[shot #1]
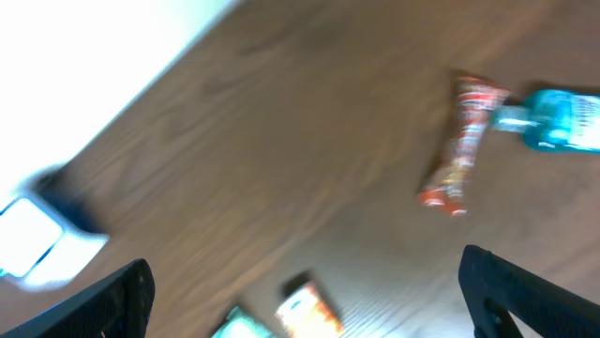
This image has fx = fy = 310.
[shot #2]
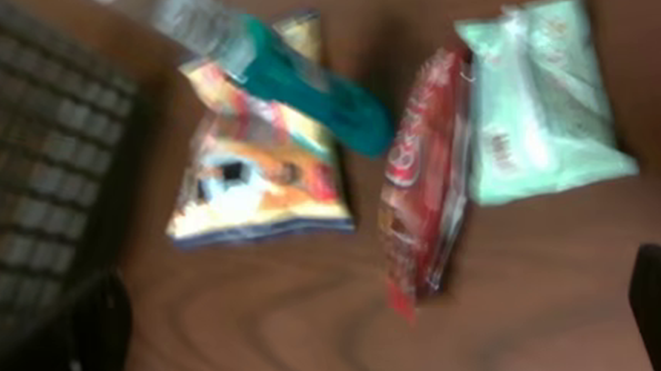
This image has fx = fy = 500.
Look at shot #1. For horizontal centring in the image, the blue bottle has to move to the left.
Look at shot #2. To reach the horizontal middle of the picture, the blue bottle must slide right.
